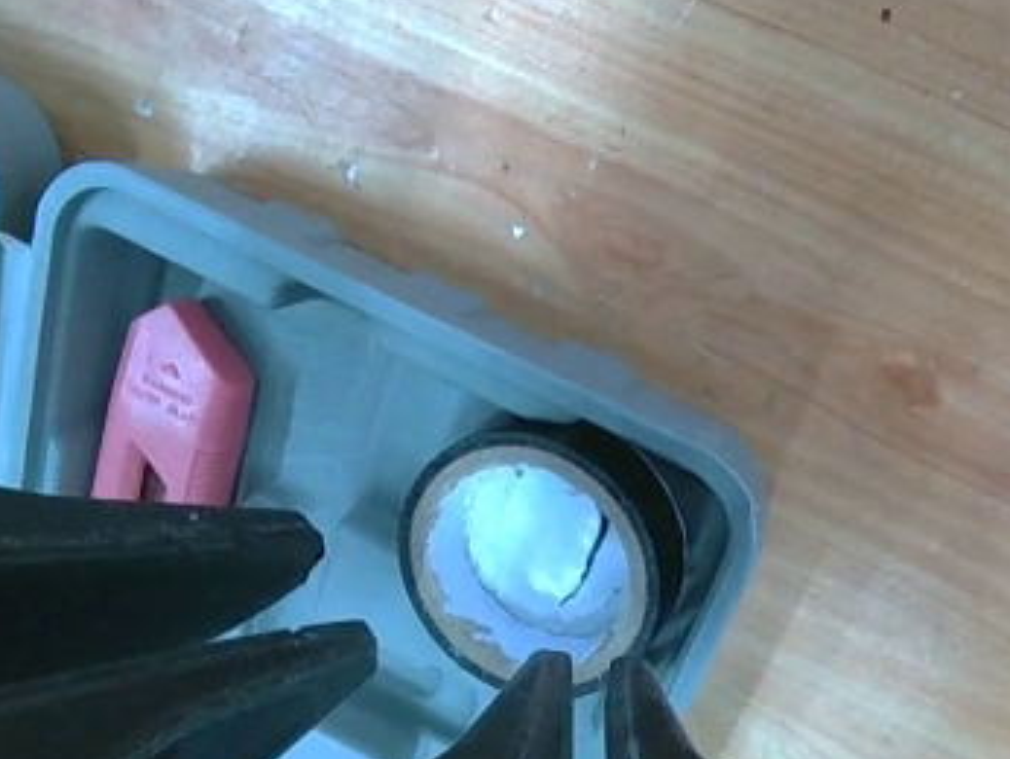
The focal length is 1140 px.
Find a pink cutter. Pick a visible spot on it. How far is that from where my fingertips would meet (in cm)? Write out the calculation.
Where the fingertips would meet: at (587, 685), depth ≈ 14.9 cm
Pink cutter: at (182, 398), depth ≈ 18.7 cm
Forward = object depth - fingertip depth = 18.7 - 14.9 = 3.8 cm
Right of the fingertips ≈ -6.8 cm
Down from the fingertips ≈ -4.2 cm
Straight-line distance = √(forward² + right² + down²) = √(3.8² + (-6.8)² + (-4.2)²) = 8.8 cm
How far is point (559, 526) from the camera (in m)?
0.172
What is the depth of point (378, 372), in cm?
18.5
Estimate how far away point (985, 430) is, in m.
0.164
